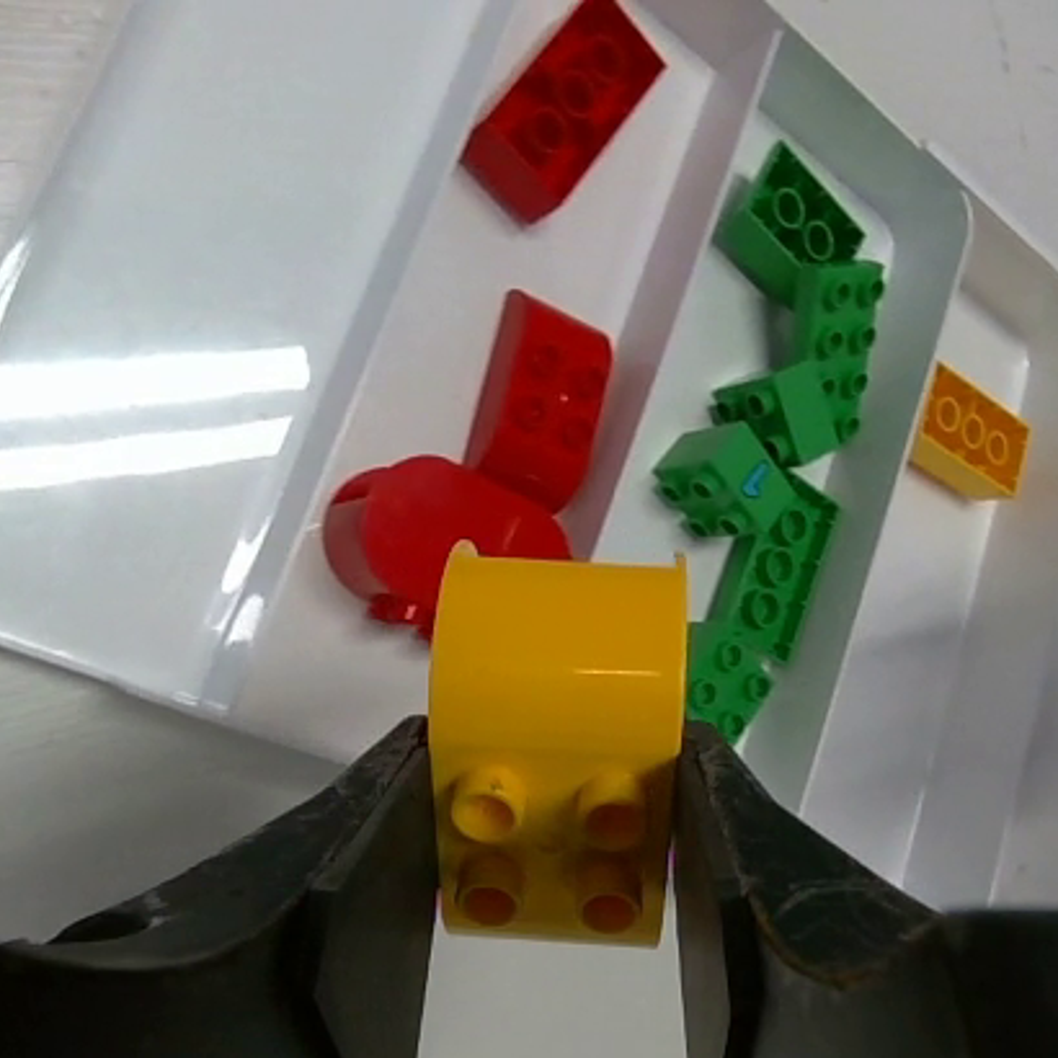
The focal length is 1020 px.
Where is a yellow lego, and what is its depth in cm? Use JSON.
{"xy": [558, 656], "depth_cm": 12.5}
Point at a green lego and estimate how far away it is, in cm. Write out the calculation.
Location: (721, 478)
Opposite edges: (685, 433), (757, 531)
Size in the image = sqrt((757 - 685)^2 + (531 - 433)^2) = 122 px
True size ≈ 4.1 cm
Depth = focal length * true size / size in the image = 1020 * 4.1 / 122 = 34.3 cm
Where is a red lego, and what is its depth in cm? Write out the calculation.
Location: (576, 91)
Opposite edges: (521, 73), (606, 143)
Size in the image = sqrt((606 - 521)^2 + (143 - 73)^2) = 110 px
True size ≈ 3.1 cm
Depth = focal length * true size / size in the image = 1020 * 3.1 / 110 = 28.7 cm
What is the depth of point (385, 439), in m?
0.289
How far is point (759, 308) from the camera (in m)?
0.362
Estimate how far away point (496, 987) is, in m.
0.317
